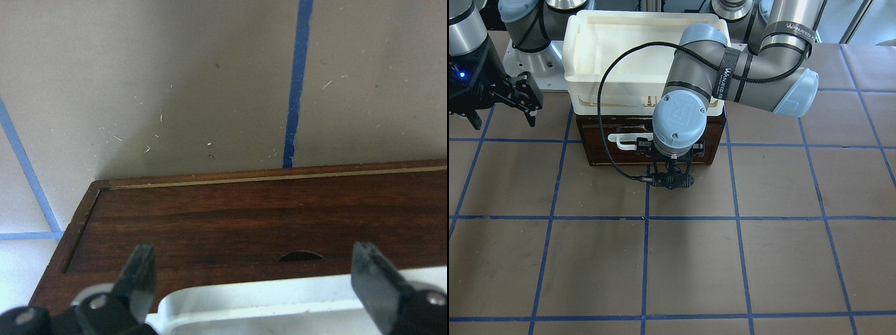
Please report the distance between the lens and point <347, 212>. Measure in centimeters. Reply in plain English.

It's 25.6 centimetres away.

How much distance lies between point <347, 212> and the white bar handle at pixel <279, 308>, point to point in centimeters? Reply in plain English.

Looks like 9.6 centimetres.

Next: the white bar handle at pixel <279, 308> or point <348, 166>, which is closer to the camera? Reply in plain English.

Should be the white bar handle at pixel <279, 308>.

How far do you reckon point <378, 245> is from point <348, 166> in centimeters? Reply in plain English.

Around 9.0 centimetres.

